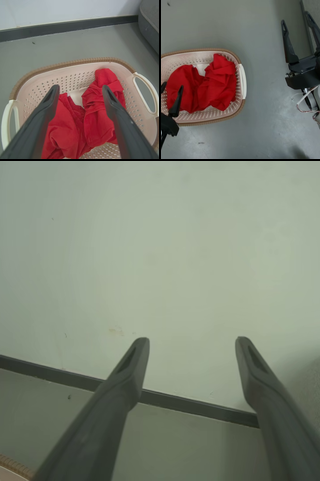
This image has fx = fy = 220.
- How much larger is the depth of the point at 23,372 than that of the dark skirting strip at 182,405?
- 11 centimetres
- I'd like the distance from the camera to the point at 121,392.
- 9 centimetres
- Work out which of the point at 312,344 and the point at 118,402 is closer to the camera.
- the point at 118,402
